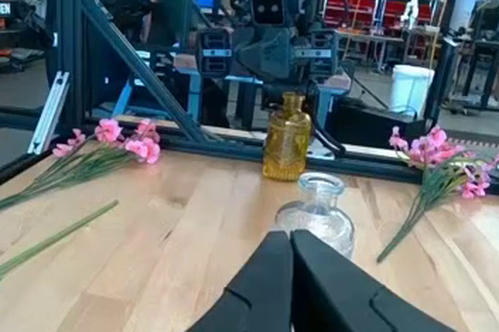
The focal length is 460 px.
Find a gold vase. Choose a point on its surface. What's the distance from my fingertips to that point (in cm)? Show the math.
Where the fingertips would meet: pixel (280, 253), depth ~ 10.9 cm
Gold vase: pixel (289, 137), depth ~ 67.4 cm
Ahead = object depth - fingertip depth = 67.4 - 10.9 = 56.5 cm
Right of the fingertips ~ 6.8 cm
Down from the fingertips ~ -7.4 cm
Straight-line distance = sqrt(ahead**2 + right**2 + down**2) = sqrt(56.5**2 + 6.8**2 + (-7.4)**2) = 57.4 cm
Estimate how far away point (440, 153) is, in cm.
76.6
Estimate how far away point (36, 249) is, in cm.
43.2
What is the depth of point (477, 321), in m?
0.407
